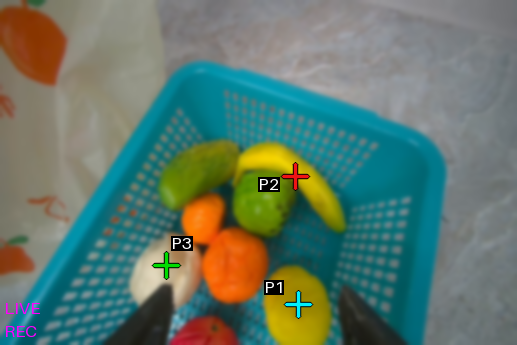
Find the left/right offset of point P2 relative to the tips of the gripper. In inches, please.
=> right 1.7 inches
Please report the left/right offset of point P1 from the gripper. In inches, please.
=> right 1.4 inches
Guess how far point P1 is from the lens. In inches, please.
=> ~6.6 inches
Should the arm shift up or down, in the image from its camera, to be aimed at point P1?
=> down
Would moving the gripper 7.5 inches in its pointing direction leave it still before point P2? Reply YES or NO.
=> NO
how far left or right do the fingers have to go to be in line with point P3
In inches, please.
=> left 3.3 inches
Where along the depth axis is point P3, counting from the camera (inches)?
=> ~7.1 inches
